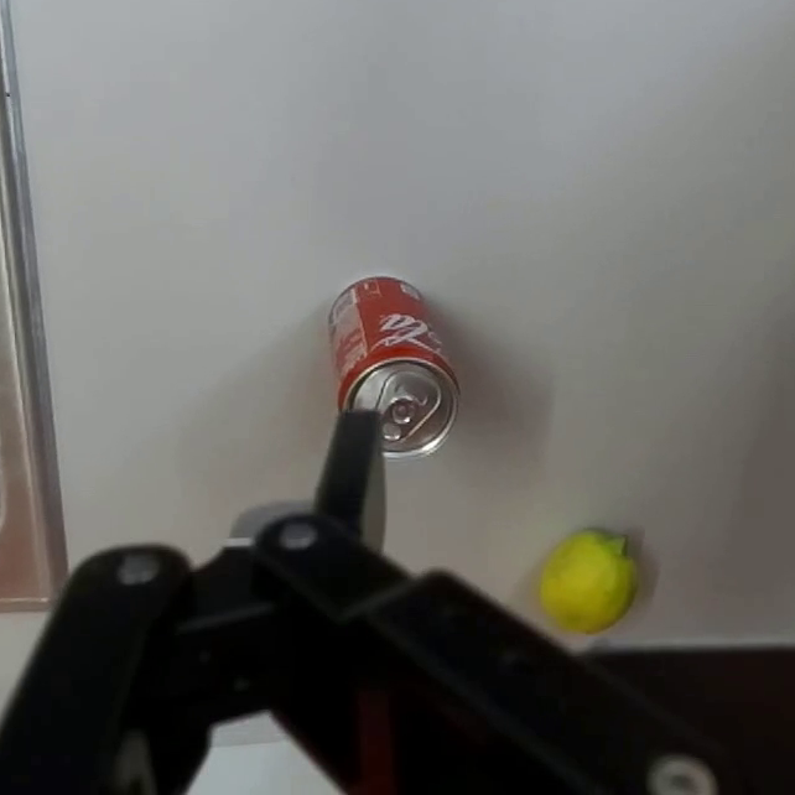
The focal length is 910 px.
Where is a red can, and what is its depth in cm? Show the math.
Location: (388, 331)
Opposite edges: (334, 374), (449, 359)
Size in pixels = √((449 - 334)² + (374 - 359)²) = 116 px
True size ≈ 5.4 cm
Depth = focal length × true size / size in pixels = 910 × 5.4 / 116 = 42.4 cm
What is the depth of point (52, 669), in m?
0.09
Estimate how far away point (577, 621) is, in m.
0.56
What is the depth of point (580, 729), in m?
0.07
